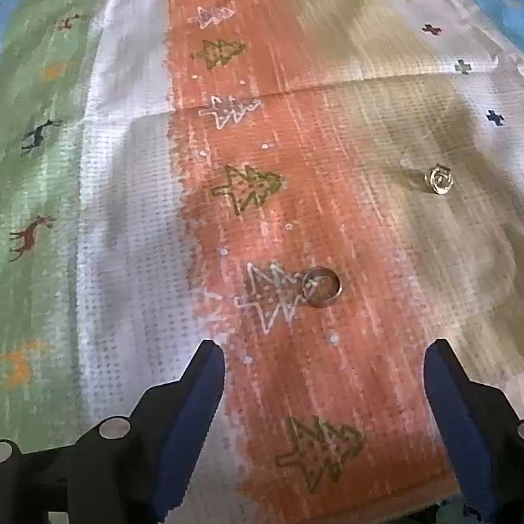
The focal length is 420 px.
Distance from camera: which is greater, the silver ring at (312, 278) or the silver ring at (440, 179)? silver ring at (440, 179)
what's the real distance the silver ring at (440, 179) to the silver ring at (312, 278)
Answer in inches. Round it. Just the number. 4
